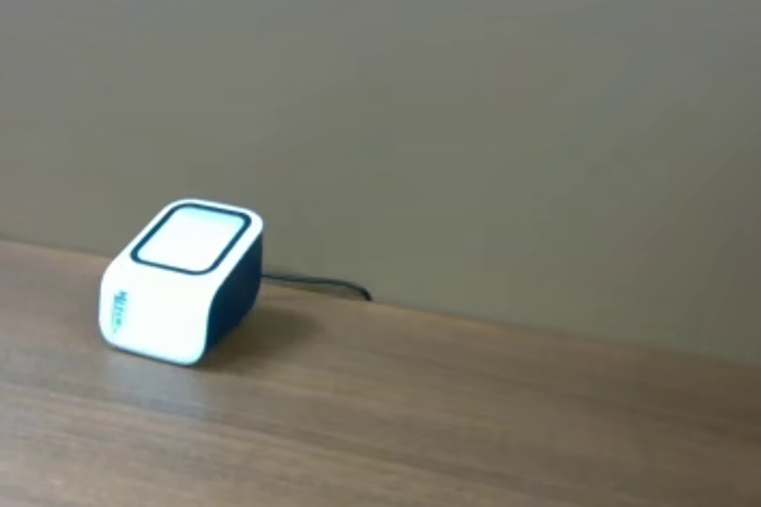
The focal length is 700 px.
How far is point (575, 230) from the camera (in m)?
0.589
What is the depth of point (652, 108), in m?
0.535
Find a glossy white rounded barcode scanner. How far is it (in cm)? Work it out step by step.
Location: (181, 282)
Opposite edges: (113, 261), (255, 297)
Size in pixels = sqrt((255 - 113)^2 + (297 - 261)^2) = 146 px
True size: about 11.0 cm
Distance from the camera = focal length * true size / size in pixels = 700 * 11.0 / 146 = 52.7 cm
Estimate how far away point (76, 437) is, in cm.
42.4
